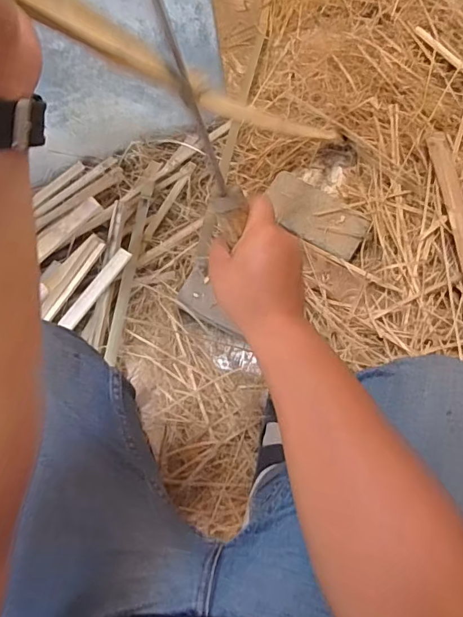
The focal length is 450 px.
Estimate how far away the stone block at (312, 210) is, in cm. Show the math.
Opposite edges: (267, 189), (364, 241)
Actual size ~ 21.3 cm
Size in pixels = sqrt((364 - 267)**2 + (241 - 189)**2) = 110 px
Depth = focal length * actual size / size in pixels = 450 * 21.3 / 110 = 87.1 cm
